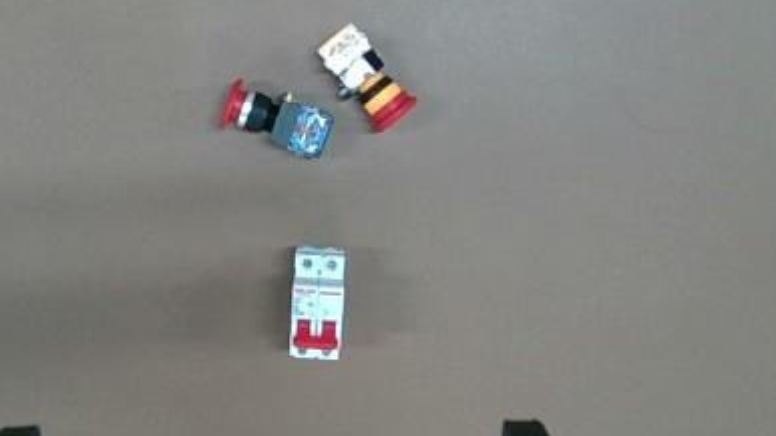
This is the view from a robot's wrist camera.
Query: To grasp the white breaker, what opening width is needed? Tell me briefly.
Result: About 3.7 cm across.
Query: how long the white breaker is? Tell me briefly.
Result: Maybe 7.7 cm.
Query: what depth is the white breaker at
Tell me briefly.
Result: 53.7 cm or so.
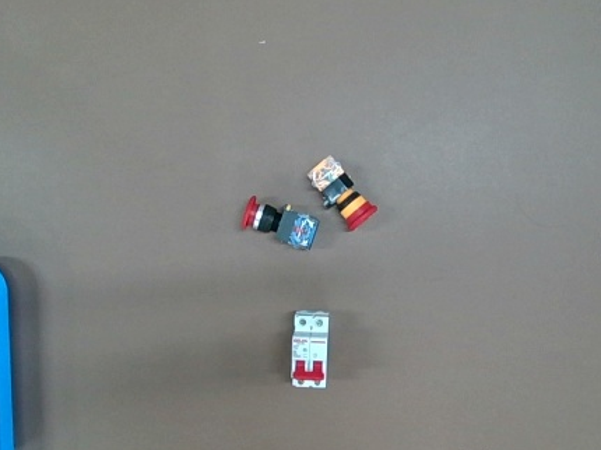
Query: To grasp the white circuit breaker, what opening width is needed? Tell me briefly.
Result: About 3.6 cm across.
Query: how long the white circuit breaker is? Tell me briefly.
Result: Maybe 7.7 cm.
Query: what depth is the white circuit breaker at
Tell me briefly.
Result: 54.3 cm or so.
